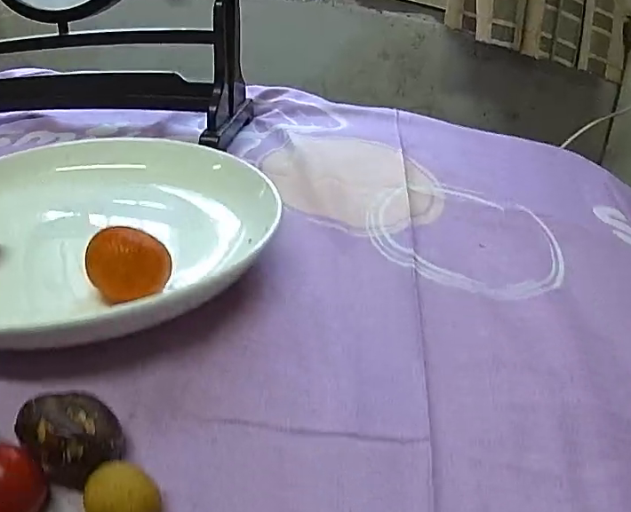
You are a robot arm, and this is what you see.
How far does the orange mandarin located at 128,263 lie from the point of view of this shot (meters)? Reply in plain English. It's roughly 0.254 m from the lens.
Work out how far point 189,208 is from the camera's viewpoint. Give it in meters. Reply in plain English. Looks like 0.365 m.
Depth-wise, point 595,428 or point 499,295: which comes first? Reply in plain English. Looks like point 595,428.
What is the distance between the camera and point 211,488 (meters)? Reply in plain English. It's roughly 0.190 m from the lens.
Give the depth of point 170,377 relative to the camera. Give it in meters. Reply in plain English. The depth is 0.238 m.
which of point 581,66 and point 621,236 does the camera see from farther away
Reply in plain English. That's point 581,66.
